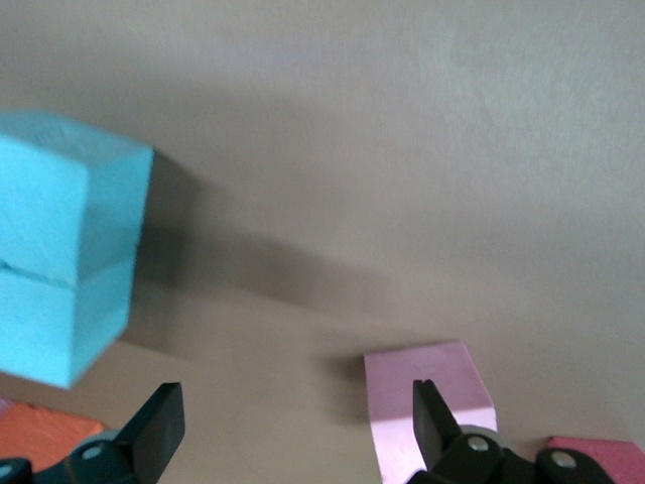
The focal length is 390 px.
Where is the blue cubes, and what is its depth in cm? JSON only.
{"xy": [61, 252], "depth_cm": 16.9}
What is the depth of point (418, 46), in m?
0.19
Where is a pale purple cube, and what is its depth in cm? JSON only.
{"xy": [393, 390], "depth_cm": 21.7}
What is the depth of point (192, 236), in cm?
22.6
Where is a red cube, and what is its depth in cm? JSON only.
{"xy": [605, 454], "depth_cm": 25.9}
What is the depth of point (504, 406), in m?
0.26
